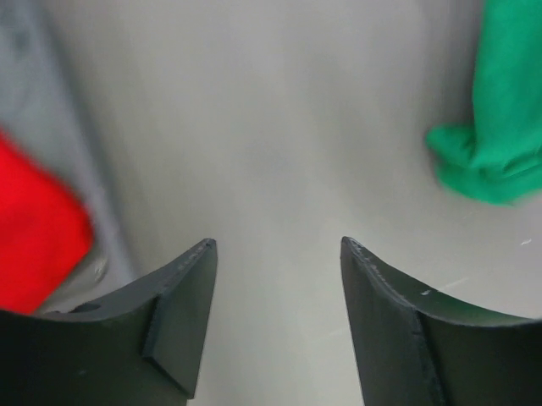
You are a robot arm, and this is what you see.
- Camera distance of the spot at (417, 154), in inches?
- 13.3 in.
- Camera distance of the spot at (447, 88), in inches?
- 13.3 in.
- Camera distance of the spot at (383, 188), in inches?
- 13.3 in.
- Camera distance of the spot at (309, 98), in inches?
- 13.4 in.
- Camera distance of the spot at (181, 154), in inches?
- 13.4 in.
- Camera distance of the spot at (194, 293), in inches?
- 4.4 in.
